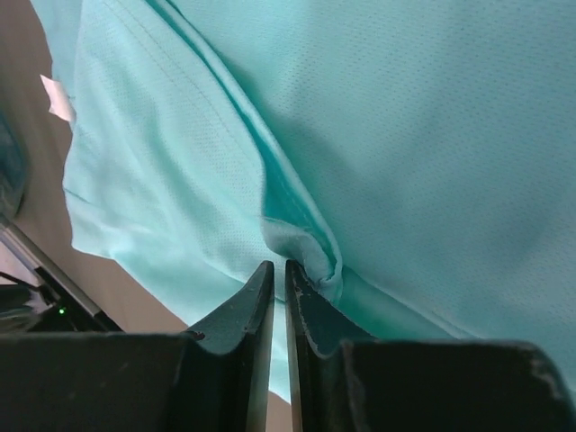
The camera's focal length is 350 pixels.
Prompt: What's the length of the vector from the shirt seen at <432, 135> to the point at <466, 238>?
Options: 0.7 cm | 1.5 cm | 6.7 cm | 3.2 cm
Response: 3.2 cm

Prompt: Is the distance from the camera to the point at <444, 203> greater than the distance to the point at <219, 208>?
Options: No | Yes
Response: No

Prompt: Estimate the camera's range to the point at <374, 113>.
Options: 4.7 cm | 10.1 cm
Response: 10.1 cm

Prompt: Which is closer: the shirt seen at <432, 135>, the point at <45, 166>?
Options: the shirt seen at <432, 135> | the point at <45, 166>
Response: the shirt seen at <432, 135>

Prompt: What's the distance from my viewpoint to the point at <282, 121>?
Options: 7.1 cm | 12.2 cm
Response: 12.2 cm

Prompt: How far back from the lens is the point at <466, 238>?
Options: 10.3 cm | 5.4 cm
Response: 10.3 cm

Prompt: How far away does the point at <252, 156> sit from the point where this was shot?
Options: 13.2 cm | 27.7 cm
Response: 13.2 cm

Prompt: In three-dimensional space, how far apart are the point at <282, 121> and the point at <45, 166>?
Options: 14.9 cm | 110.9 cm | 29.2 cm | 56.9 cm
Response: 29.2 cm

